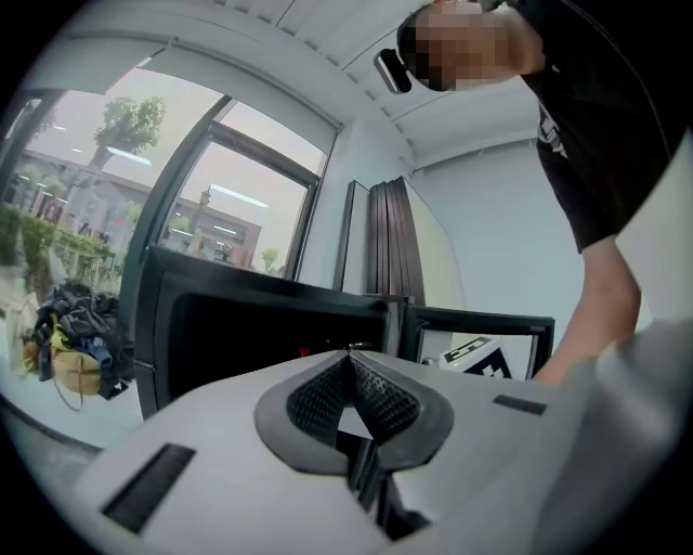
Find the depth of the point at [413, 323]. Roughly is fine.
approx. 0.26 m
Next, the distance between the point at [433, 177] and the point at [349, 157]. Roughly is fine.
approx. 1.14 m
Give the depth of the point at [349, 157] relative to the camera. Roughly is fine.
approx. 1.00 m
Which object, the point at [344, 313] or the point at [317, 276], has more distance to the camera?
the point at [317, 276]
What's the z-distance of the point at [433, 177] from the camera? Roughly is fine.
approx. 1.56 m
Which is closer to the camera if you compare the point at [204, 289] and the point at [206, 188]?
the point at [204, 289]
